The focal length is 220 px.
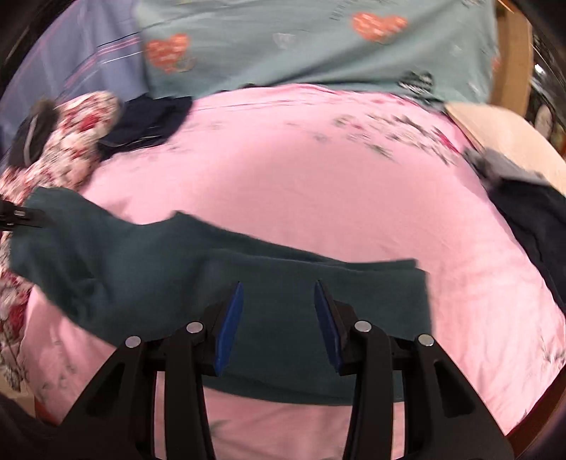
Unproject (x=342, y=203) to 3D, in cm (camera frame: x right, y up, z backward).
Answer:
(8.1, 3.4, -27.2)

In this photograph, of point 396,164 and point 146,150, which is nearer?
point 396,164

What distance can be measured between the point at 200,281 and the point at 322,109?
44.9 cm

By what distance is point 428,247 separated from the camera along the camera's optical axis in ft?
0.72

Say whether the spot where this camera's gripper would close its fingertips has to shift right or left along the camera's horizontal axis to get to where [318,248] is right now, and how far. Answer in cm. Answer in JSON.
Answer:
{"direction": "right", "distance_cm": 4.0}

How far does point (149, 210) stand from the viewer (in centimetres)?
29.7

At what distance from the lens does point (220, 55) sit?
0.43m

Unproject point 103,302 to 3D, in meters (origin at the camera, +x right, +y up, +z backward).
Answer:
(-0.215, -0.087, -0.190)

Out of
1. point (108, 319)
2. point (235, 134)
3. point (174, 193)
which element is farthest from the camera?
point (235, 134)

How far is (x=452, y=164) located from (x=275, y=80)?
0.48 m

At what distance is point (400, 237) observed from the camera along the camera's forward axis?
0.759 feet

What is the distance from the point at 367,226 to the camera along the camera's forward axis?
0.806 ft

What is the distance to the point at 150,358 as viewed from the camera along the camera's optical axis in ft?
0.20

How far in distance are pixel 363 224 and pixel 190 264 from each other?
201mm

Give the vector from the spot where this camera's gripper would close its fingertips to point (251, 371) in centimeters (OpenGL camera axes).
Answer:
(-2.4, -7.8, -2.0)

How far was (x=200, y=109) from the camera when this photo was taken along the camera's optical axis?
496 millimetres

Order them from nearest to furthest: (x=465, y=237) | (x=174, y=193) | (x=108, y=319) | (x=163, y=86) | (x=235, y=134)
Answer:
(x=108, y=319), (x=465, y=237), (x=174, y=193), (x=235, y=134), (x=163, y=86)

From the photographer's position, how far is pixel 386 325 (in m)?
0.16

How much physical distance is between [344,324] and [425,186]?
0.31 metres

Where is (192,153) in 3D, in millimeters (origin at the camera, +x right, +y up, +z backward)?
(-169, 149, -381)

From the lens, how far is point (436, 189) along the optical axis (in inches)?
11.04

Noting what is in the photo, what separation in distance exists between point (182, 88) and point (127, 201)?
1.432 feet

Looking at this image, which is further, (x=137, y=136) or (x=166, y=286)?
(x=137, y=136)

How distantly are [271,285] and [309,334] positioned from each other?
5.7 centimetres

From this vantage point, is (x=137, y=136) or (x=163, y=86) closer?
(x=137, y=136)

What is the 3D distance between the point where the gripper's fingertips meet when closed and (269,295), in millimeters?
68

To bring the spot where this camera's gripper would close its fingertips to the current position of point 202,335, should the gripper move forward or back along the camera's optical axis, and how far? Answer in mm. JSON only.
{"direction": "back", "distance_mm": 56}
